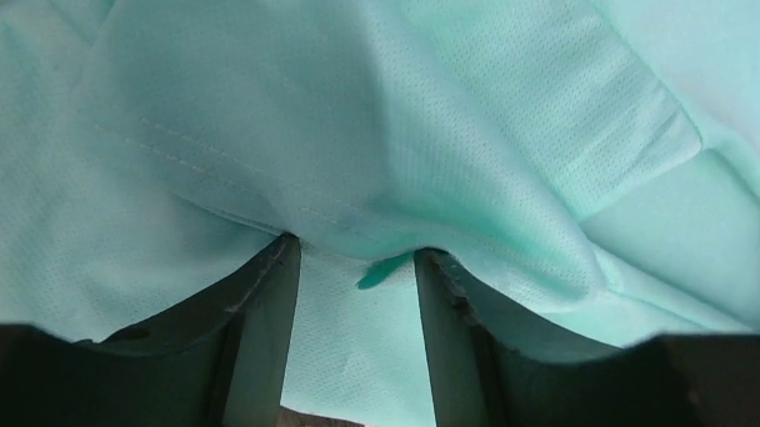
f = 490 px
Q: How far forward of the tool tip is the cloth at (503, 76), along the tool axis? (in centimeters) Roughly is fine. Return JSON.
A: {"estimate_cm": 5}
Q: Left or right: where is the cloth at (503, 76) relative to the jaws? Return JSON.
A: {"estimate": "right"}
